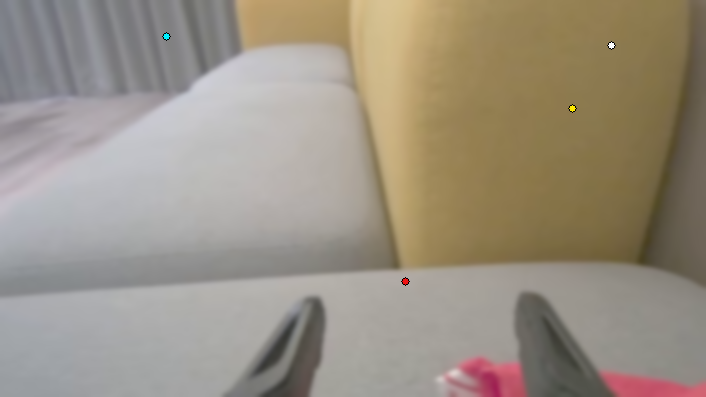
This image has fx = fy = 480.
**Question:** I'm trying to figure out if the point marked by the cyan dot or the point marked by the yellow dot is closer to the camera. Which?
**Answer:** point marked by the yellow dot

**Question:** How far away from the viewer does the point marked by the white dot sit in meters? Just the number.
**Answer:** 0.47

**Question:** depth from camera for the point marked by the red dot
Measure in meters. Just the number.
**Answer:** 0.43

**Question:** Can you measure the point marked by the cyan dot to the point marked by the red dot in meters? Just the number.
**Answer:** 3.71

